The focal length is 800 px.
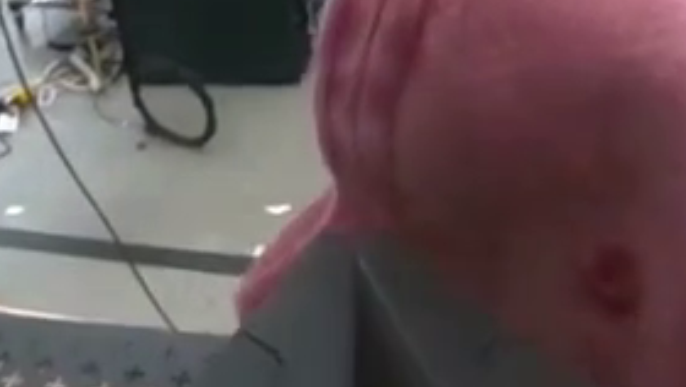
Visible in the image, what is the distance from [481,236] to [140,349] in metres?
0.176

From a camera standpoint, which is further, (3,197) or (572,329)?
(3,197)

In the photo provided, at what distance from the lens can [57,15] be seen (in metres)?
3.048

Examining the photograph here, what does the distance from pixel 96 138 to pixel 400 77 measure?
93.43 inches

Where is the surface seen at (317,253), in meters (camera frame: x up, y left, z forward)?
(-0.007, 0.003, 0.095)

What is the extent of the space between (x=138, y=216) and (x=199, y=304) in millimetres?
396

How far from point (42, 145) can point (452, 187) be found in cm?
242.1

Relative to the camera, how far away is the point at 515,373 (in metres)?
0.069

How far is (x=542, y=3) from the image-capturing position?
0.111 meters

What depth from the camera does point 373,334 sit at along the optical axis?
0.085 meters

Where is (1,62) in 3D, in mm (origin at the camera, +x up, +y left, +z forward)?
(497, 1302, 2888)

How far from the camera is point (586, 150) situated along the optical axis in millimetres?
112

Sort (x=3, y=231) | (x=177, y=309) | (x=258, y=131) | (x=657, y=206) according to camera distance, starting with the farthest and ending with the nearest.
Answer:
(x=258, y=131), (x=3, y=231), (x=177, y=309), (x=657, y=206)

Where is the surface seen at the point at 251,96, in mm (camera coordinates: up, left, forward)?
(310, 296, 2503)

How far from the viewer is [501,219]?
119mm

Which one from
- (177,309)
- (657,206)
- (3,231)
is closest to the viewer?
(657,206)

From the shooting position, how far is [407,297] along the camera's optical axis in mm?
83

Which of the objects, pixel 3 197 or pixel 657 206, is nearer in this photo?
pixel 657 206

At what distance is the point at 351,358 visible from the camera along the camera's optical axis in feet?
0.239

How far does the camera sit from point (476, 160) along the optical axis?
0.385 feet

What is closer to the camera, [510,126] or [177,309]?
[510,126]

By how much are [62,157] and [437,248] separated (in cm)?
232.1

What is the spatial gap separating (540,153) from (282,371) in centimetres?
6.1
